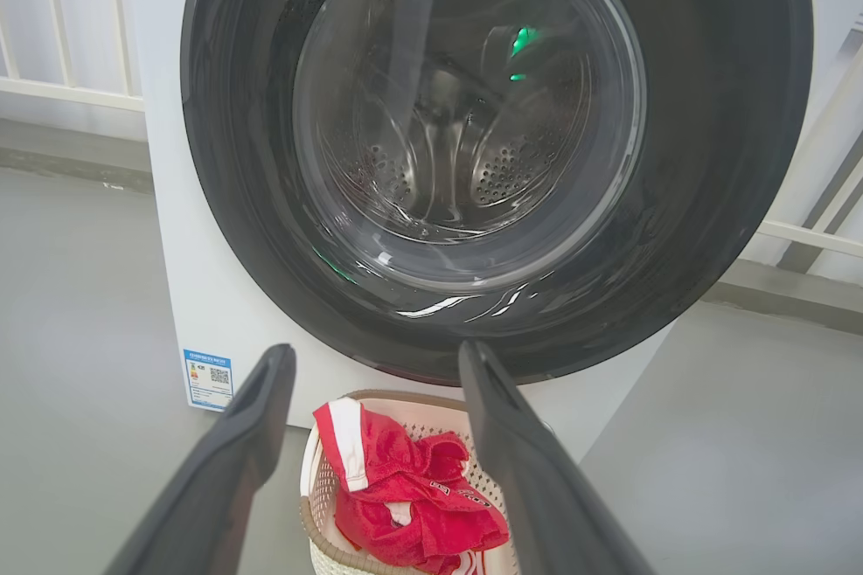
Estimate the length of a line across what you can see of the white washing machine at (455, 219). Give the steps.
True size ≈ 58.6 cm
Edges: (160, 219), (760, 219)
Size in the image = 760 - 160 = 600 px
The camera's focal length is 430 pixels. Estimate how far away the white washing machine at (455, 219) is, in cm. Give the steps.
Distance = focal length × true size / size in the image = 430 × 58.6 / 600 = 42.0 cm
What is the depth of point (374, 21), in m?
0.388
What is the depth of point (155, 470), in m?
0.610
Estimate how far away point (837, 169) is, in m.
1.295
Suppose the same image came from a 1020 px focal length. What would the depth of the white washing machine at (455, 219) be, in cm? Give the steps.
Distance = focal length × true size / size in the image = 1020 × 58.6 / 600 = 99.6 cm
